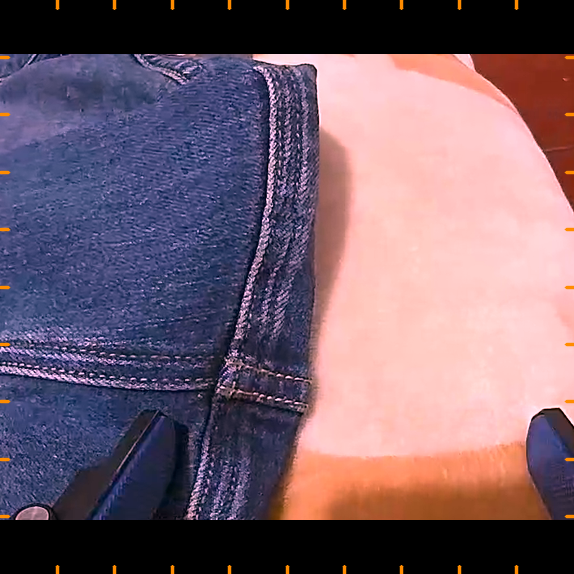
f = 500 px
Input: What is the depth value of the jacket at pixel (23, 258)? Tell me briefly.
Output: Close to 5.3 in.
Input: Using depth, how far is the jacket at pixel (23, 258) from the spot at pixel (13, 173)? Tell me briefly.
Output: They're about 1.5 in apart.
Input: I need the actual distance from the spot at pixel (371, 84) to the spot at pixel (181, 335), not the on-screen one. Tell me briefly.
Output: Approximately 5.8 in.
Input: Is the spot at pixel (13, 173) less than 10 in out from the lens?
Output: yes
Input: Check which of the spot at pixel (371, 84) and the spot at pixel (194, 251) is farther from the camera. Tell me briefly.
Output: the spot at pixel (371, 84)
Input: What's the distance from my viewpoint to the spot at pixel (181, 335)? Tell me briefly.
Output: Maybe 5.0 in.
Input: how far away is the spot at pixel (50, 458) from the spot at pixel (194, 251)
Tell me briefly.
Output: 2.7 in
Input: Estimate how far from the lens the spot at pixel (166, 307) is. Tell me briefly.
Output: Around 5.0 in.
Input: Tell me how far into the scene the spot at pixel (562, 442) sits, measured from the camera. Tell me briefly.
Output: The spot at pixel (562, 442) sits about 3.6 in away.
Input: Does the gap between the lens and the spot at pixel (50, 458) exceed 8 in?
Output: no
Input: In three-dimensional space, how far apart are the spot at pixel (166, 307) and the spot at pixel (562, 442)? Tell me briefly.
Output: The distance is about 4.0 in.
